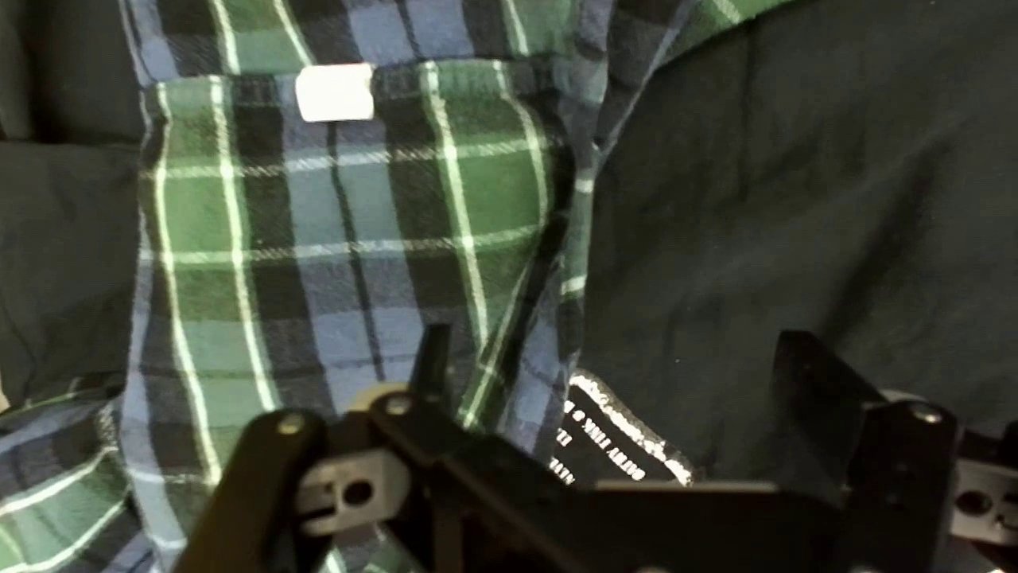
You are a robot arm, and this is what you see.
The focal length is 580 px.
Input: camera frame is x right, y down, z forward. where is the small white tag, in cm?
Output: (-5.7, -6.5, 18.9)
